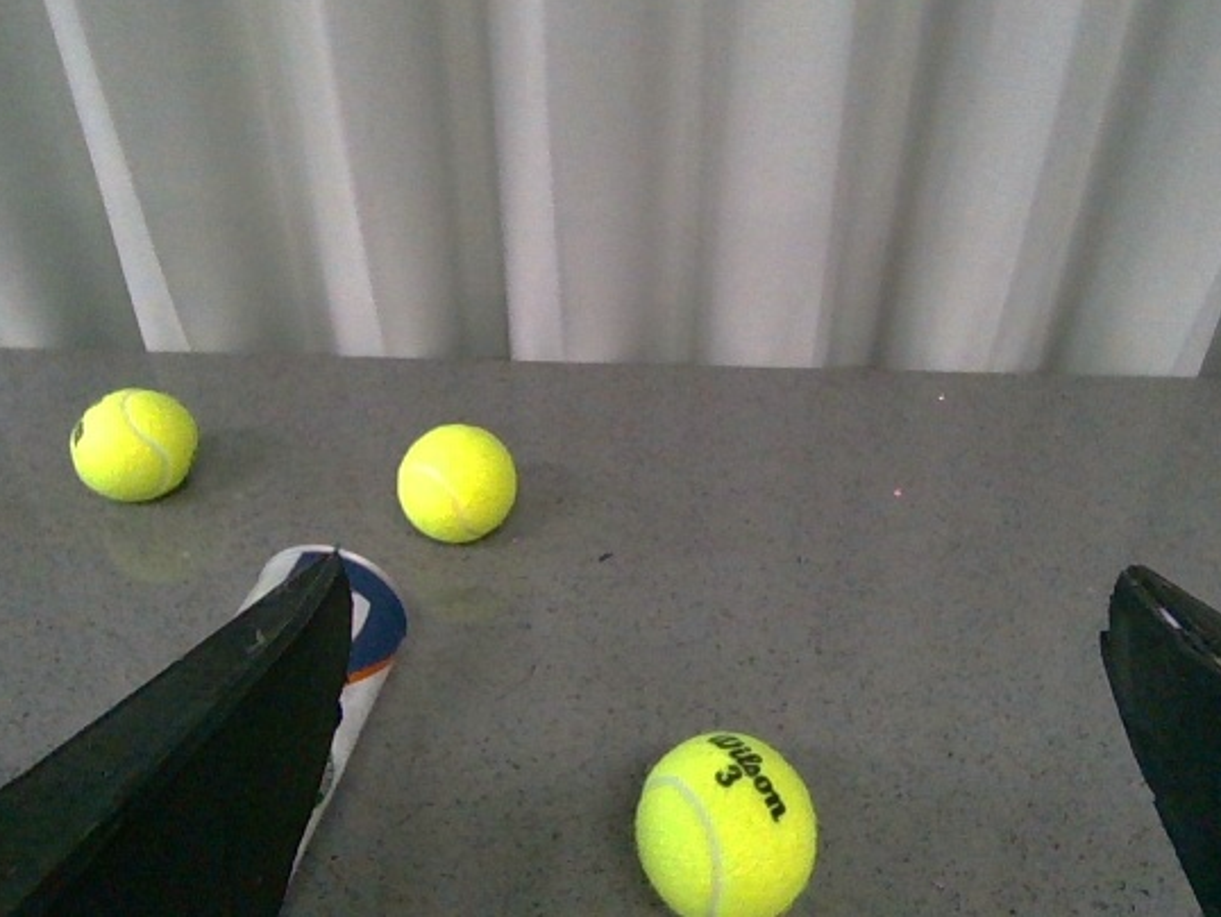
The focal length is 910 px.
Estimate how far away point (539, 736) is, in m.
0.414
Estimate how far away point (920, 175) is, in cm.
67.2
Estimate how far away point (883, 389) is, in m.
0.693
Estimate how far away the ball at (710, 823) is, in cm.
34.2
